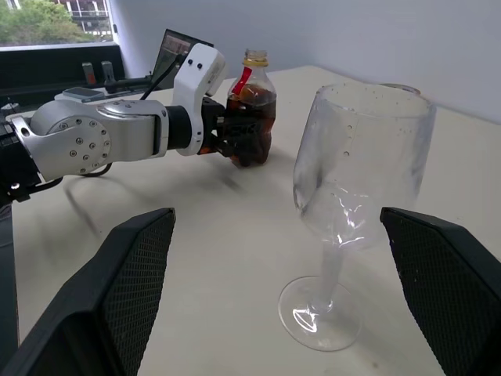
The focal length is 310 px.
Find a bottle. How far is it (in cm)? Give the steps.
Position in the image: (251, 105)
Opposite edges: (243, 166), (259, 51)
Span in the image = √((259 − 243)² + (166 − 51)²) = 116 px
Physical span ≈ 14.9 cm
Distance from the camera = focal length × physical span / span in the image = 310 × 14.9 / 116 = 39.8 cm
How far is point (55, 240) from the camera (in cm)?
31.8
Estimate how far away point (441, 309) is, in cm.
7.2
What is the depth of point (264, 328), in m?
0.239
